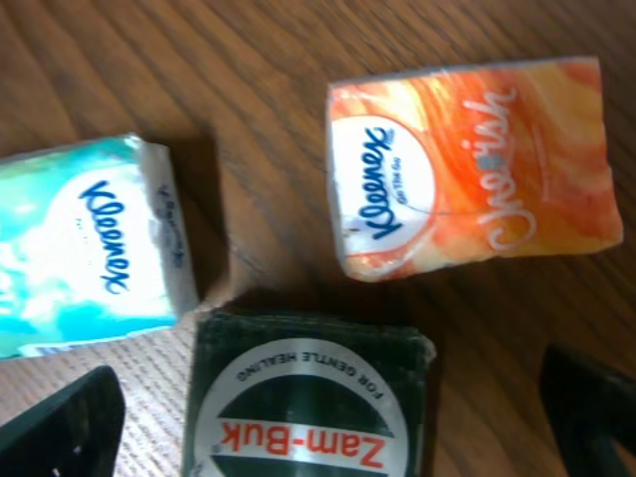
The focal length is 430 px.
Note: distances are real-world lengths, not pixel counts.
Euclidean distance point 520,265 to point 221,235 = 3.8 in
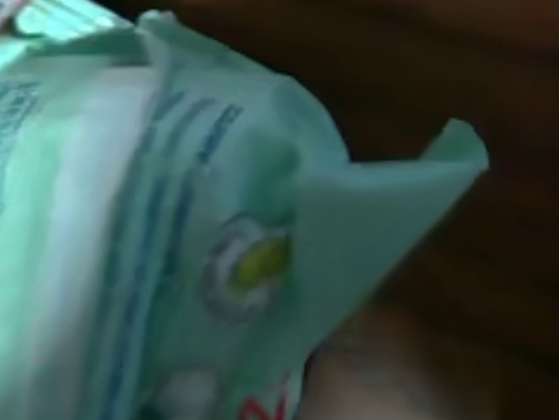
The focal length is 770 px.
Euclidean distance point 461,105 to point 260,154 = 1.4 in
